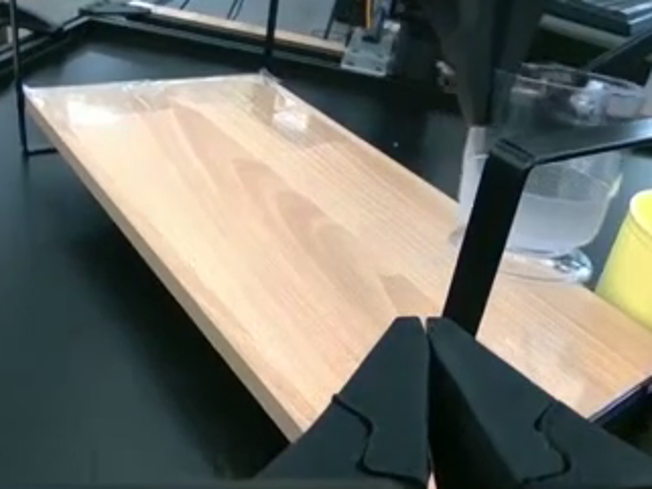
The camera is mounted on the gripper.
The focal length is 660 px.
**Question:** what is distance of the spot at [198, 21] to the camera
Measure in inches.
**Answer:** 31.7

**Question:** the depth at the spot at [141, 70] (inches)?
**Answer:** 26.8

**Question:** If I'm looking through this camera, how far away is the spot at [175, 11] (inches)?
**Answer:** 32.3

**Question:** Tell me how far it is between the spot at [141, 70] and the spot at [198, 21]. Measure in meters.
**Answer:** 0.158

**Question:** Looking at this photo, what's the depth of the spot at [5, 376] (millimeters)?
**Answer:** 314

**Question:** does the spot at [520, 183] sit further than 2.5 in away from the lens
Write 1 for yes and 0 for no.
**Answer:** 1

